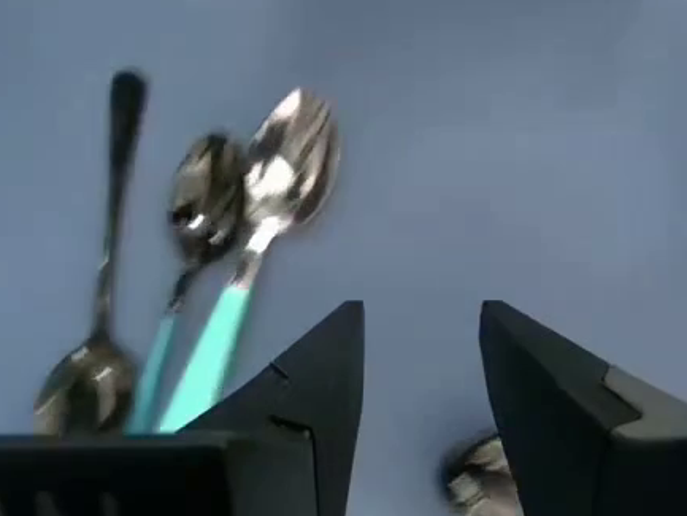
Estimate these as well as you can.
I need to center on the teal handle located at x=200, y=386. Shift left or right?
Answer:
Left
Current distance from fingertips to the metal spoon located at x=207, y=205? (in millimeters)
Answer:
129 millimeters
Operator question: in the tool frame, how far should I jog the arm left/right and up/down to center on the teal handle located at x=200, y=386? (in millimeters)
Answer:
82 millimeters left, 64 millimeters down
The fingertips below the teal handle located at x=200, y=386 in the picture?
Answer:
No
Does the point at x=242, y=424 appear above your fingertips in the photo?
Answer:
No
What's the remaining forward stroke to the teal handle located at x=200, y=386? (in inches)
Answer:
2.6 inches
